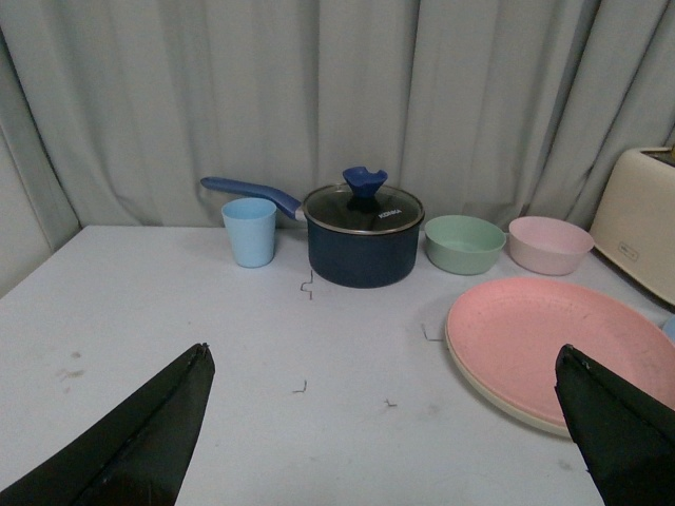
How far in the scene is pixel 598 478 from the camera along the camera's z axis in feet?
0.283

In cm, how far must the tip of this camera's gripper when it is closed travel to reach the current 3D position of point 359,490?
28.6

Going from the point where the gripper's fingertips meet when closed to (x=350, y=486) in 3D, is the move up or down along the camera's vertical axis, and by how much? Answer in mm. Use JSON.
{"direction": "down", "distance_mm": 162}

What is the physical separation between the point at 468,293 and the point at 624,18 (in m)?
0.398

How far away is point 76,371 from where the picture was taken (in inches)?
17.32

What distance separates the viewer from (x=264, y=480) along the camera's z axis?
34.2 cm

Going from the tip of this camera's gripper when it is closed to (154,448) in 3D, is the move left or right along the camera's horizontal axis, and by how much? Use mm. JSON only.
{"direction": "left", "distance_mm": 42}

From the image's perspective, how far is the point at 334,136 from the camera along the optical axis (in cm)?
60.8

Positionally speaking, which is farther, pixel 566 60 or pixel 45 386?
pixel 566 60

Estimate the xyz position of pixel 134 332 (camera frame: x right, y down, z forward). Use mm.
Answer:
(-239, 87, 494)

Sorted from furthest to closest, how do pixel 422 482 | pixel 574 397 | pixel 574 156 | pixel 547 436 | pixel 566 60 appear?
pixel 574 156
pixel 566 60
pixel 547 436
pixel 422 482
pixel 574 397

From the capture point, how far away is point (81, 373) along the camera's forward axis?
17.21 inches

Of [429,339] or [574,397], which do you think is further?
[429,339]

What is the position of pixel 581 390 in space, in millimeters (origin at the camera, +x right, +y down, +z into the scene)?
(53, 28, 90)

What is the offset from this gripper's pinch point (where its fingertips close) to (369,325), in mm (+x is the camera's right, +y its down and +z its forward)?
(30, 58, 404)

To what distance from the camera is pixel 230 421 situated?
38.9 centimetres

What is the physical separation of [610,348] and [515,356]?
111 millimetres

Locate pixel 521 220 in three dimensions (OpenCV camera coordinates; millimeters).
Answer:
(296, -62, 673)

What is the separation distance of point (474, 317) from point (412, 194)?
24.1 cm

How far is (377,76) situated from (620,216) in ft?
1.344

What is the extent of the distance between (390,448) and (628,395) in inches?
12.57

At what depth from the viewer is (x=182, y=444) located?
86 mm

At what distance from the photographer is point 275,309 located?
53.1 cm

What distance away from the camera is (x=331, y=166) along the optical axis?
63.5cm

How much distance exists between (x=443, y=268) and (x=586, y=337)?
20.1 cm

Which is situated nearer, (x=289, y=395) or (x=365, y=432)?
(x=365, y=432)

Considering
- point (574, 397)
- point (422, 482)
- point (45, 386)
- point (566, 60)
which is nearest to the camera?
point (574, 397)
